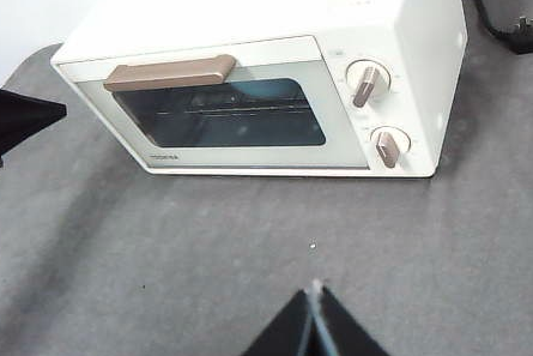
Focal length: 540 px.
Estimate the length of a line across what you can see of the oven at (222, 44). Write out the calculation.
Physical size ≈ 41.2 cm
Edge pixels: (64, 44), (466, 44)
Size in the image = 466 − 64 = 402 px
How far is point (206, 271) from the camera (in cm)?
56.7
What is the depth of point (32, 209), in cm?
74.3
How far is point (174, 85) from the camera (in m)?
0.471
